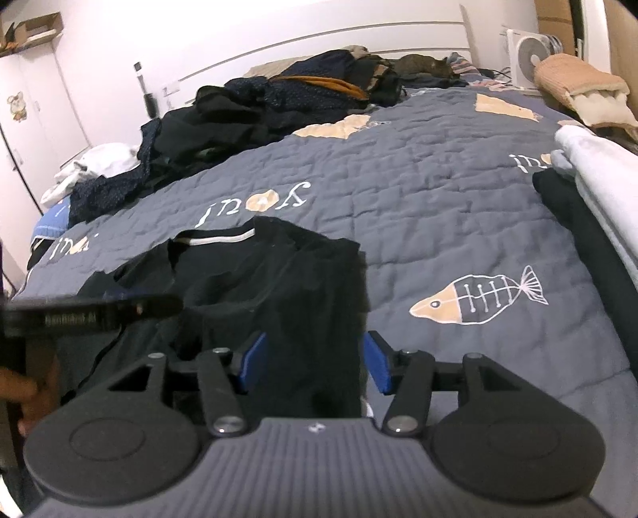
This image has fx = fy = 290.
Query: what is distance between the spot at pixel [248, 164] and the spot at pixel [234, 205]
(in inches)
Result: About 8 inches
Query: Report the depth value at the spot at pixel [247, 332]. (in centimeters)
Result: About 22 centimeters
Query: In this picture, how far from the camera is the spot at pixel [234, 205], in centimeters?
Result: About 49 centimeters
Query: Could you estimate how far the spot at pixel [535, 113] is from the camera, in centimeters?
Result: About 60 centimeters
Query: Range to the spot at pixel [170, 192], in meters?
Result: About 0.63 meters
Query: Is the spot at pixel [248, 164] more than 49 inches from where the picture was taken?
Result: No
